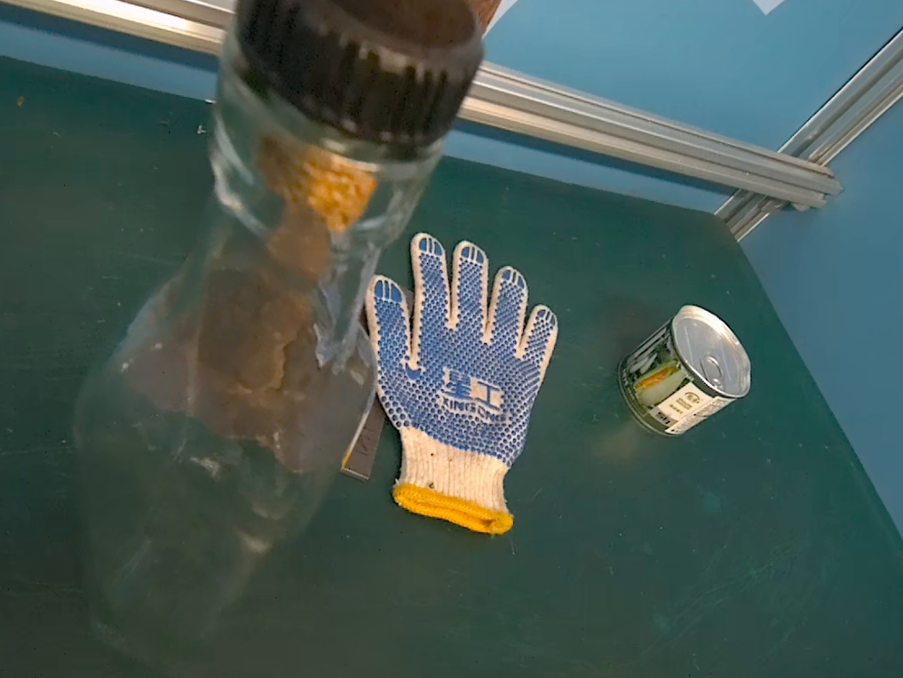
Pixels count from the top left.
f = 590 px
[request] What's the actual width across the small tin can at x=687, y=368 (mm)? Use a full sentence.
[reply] From the image, the width of the small tin can at x=687, y=368 is estimated at 92 mm.
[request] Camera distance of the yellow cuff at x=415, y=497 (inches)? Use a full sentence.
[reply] The range from the camera to the yellow cuff at x=415, y=497 is 12.9 in.
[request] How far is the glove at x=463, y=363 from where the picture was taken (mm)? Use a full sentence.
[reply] From the viewpoint of this photo, the glove at x=463, y=363 is 389 mm away.
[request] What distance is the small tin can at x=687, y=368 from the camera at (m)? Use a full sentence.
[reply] In this image, the depth of the small tin can at x=687, y=368 is roughly 0.415 m.
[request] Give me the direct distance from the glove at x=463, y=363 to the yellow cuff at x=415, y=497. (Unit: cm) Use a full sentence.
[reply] The distance from the glove at x=463, y=363 to the yellow cuff at x=415, y=497 is 9.6 cm.
